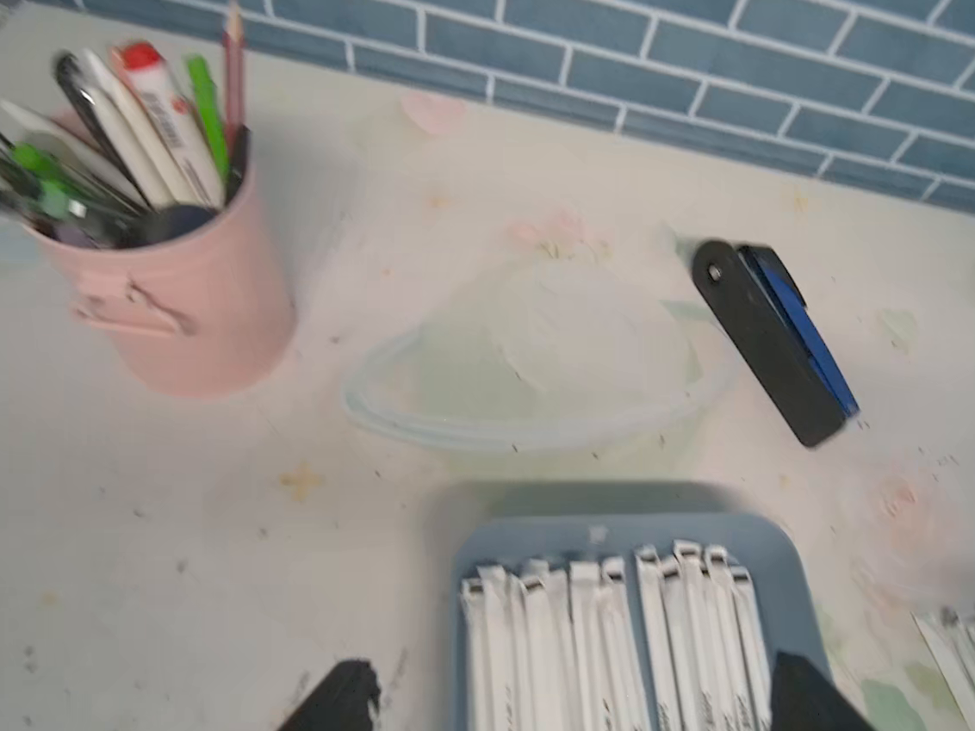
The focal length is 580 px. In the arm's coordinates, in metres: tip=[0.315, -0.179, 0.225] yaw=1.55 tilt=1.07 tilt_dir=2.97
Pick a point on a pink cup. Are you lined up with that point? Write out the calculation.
Pink cup: at (188, 303)
Going straight down, the gripper lands at: (451, 716)
Error right in the image ~ -0.144 m
Error up in the image ~ 0.152 m
Image right, in the arm's axes = (cos(yaw), sin(yaw)) = (cos(1.55), sin(1.55)) = (0.021, 1.000)
Image up, in the arm's axes = (-sin(yaw), cos(yaw)) = (-1.000, 0.021)
Move = error right * image right + error up * image up = -0.144 * (0.021, 1.000) + 0.152 * (-1.000, 0.021) = (-0.155, -0.141) m
Goal = tip + move = (0.315, -0.179) + (-0.155, -0.141) = (0.160, -0.320) m
Distance to move = sqrt((-0.155)**2 + (-0.141)**2) = 0.210 m
Lined up (within 0.02 m)? 0.210 >= 0.02, so no
